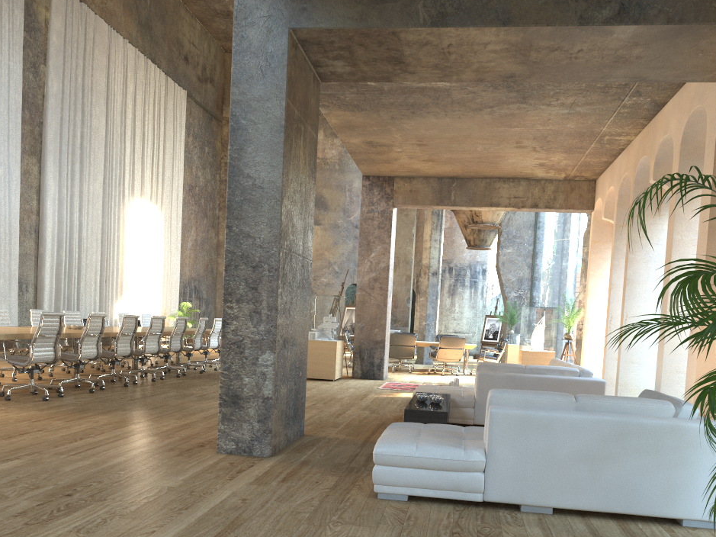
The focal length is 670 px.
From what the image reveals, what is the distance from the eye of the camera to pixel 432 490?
3.96 meters

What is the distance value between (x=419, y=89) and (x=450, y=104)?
2.06 ft

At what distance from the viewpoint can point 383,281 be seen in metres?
12.8

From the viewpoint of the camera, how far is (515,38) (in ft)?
17.4

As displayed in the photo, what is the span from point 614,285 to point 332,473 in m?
7.16

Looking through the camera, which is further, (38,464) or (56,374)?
(56,374)

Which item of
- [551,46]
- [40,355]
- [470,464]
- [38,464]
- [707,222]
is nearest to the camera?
[470,464]

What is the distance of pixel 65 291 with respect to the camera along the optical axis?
1684 centimetres

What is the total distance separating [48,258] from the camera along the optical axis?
1623 cm

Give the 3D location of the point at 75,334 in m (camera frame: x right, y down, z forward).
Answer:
(-3.64, 0.85, 8.62)

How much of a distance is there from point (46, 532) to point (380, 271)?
10017mm

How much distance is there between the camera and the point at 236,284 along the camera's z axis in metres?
5.25

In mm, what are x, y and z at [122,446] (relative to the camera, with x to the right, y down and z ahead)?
(-1886, 1415, 5222)

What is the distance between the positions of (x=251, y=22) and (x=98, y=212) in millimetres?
14469

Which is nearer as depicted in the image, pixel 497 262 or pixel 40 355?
pixel 40 355

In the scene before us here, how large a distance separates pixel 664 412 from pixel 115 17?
64.5 feet

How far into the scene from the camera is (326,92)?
28.0ft

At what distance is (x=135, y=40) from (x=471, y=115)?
49.3 ft

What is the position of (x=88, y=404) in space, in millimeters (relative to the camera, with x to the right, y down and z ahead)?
(-3055, 1532, 7457)

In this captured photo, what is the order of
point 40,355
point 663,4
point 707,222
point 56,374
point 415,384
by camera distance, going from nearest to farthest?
point 663,4 → point 707,222 → point 40,355 → point 56,374 → point 415,384

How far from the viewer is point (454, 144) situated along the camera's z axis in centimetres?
1054

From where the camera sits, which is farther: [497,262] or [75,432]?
[497,262]

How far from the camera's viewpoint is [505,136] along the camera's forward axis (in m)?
9.99
